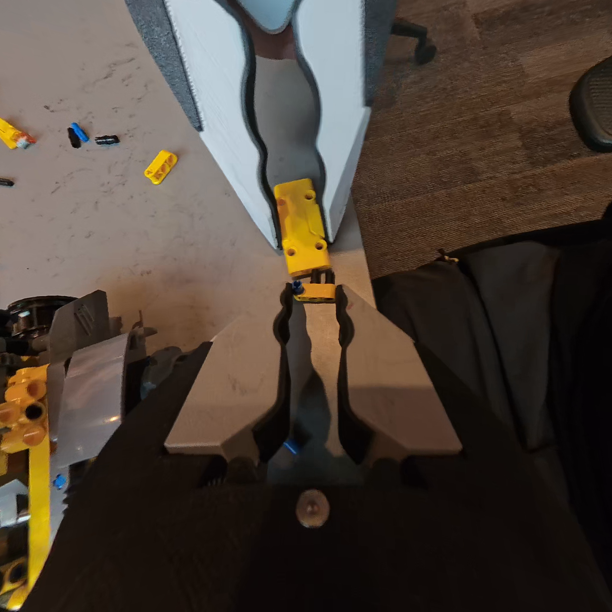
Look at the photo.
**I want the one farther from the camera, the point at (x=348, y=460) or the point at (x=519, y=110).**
point at (x=519, y=110)

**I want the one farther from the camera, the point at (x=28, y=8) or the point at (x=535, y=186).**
point at (x=535, y=186)

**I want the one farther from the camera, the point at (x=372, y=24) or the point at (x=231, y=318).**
point at (x=231, y=318)

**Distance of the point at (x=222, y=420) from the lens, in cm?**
6.9

